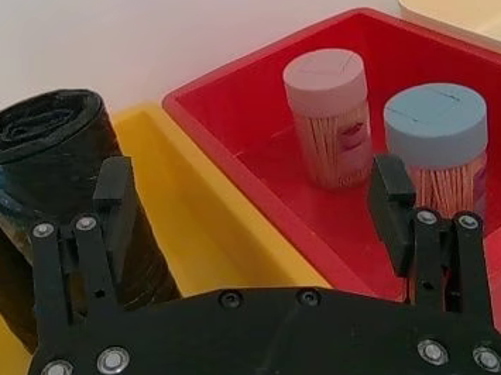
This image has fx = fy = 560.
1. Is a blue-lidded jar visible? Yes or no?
yes
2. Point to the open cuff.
I can't answer that: there isn't an open cuff in the photo.
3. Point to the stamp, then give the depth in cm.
I can't spot any stamp.
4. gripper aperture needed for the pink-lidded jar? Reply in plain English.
It measures about 4.5 centimetres.
